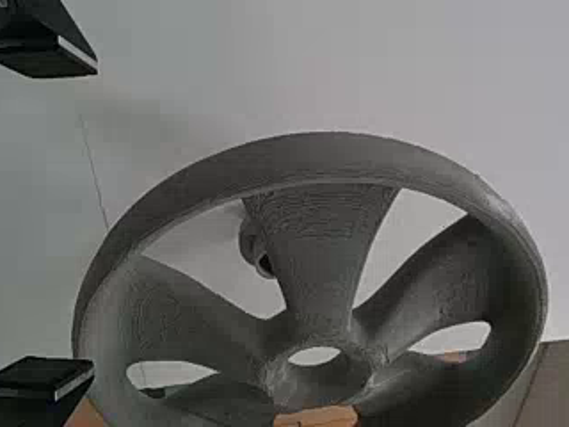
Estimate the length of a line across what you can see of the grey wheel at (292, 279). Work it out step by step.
Actual size ≈ 24.1 cm
Opposite edges: (83, 281), (542, 278)
Size in pixels = sqrt((542 - 83)^2 + (281 - 278)^2) = 459 px
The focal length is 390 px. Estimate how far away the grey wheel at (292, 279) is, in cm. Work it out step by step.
Distance from the camera = focal length * actual size / size in pixels = 390 * 24.1 / 459 = 20.5 cm
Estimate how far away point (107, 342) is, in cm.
22.8
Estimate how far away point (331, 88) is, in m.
0.426
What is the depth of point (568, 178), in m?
0.519
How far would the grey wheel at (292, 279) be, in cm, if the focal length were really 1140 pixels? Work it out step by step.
Distance from the camera = focal length * actual size / size in pixels = 1140 * 24.1 / 459 = 59.9 cm
